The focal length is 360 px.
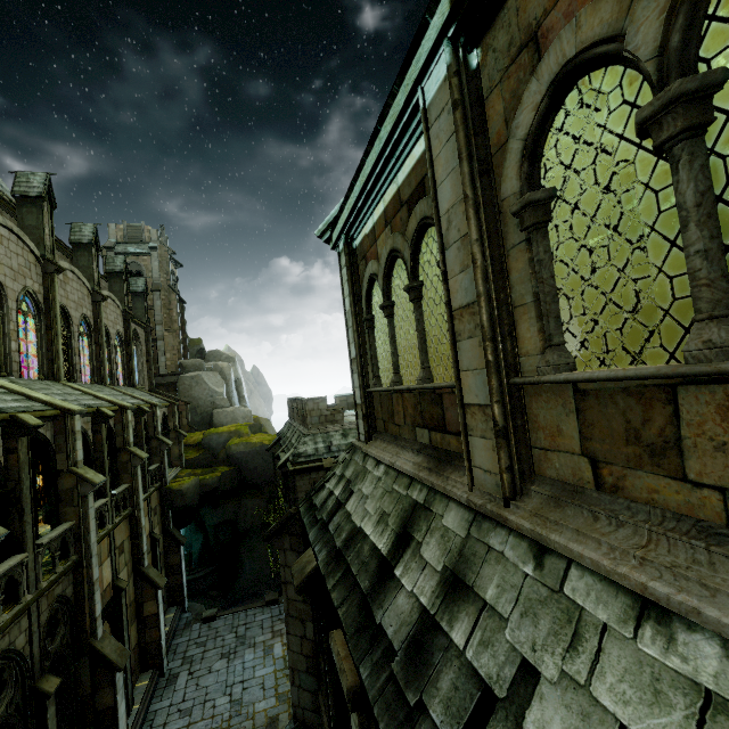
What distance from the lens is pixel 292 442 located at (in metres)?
24.4

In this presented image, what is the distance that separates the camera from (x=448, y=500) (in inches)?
138

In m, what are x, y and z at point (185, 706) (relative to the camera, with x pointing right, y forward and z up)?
(-8.34, 16.94, -15.91)

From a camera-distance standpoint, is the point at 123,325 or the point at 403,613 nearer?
the point at 403,613

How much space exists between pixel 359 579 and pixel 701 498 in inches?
132

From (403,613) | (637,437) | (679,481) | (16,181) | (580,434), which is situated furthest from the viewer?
(16,181)

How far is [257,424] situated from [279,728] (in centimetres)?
2390

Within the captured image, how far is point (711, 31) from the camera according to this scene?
162cm

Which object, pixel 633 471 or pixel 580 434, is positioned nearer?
pixel 633 471

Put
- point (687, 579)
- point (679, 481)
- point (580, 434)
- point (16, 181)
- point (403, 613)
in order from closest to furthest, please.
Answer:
1. point (687, 579)
2. point (679, 481)
3. point (580, 434)
4. point (403, 613)
5. point (16, 181)

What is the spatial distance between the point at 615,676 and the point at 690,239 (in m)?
2.05

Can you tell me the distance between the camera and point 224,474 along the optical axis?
3045 centimetres

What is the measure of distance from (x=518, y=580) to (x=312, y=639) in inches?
272

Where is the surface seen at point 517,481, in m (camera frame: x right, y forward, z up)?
(1.19, 2.82, -0.90)

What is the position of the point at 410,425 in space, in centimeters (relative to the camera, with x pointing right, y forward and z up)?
(63, 497, -83)

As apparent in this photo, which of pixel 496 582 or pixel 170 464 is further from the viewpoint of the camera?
pixel 170 464

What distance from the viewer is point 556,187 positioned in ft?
8.03

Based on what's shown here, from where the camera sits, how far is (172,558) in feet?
81.1

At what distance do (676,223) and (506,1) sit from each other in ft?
26.6

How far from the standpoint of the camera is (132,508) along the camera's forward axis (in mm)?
19188

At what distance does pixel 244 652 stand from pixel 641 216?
2613 cm

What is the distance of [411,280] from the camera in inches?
178

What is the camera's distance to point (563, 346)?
8.16 ft
